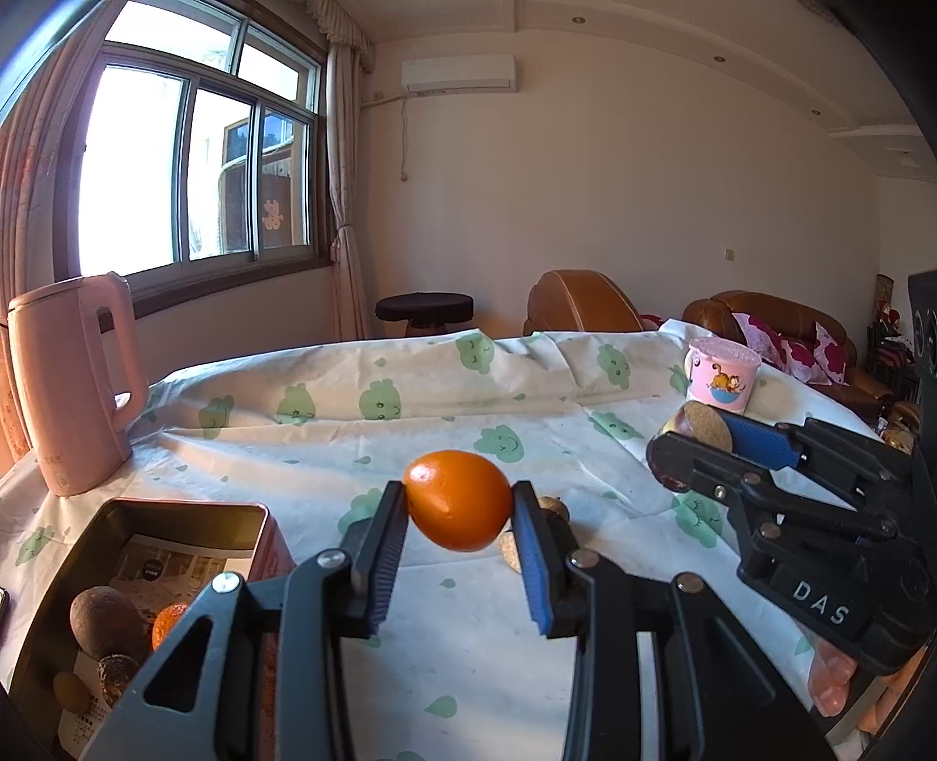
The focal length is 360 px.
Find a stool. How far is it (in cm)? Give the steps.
Location: (425, 308)
Edge pixels: (377, 318), (473, 308)
Size in the image = sqrt((473 - 377)**2 + (318 - 308)**2) = 97 px
Real size ~ 57.0 cm
Depth = focal length * real size / size in the image = 360 * 57.0 / 97 = 211.5 cm
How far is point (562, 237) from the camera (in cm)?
221.1
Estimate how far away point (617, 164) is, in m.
1.924
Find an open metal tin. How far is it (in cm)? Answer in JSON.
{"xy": [176, 516], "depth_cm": 17.0}
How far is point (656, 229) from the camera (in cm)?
207.1
